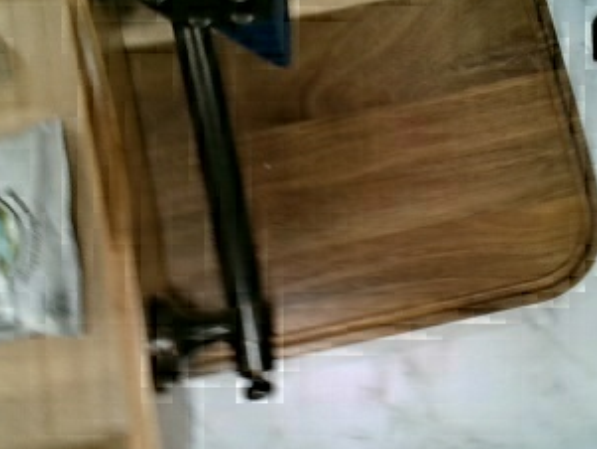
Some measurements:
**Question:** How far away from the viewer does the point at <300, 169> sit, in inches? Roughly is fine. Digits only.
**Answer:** 16

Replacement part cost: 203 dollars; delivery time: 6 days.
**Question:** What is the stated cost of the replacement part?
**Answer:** The stated cost of the replacement part is 203 dollars.

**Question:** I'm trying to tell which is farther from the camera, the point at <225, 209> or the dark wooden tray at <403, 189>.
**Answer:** dark wooden tray

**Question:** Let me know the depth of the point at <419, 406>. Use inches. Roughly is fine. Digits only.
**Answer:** 16

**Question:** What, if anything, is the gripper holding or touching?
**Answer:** It is not clear from this blurred view whether the gripper is holding or touching anything.

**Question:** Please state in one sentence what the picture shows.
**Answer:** The picture shows a blurry view of a brown wooden board or tray with rounded corners on a white marbled surface, with a black bar-like device across it and a lighter wooden object holding a silver-grey packet on the left.

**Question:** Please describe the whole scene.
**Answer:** A brown wooden board or tray with a grooved edge and rounded corners rests on a white surface with faint grey marbling. A black, bar-like mechanical part extends down across it from the top of the view. On the left is a lighter wooden surface with a silver-grey packet on it.

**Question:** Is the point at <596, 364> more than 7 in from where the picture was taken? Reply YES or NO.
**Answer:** YES

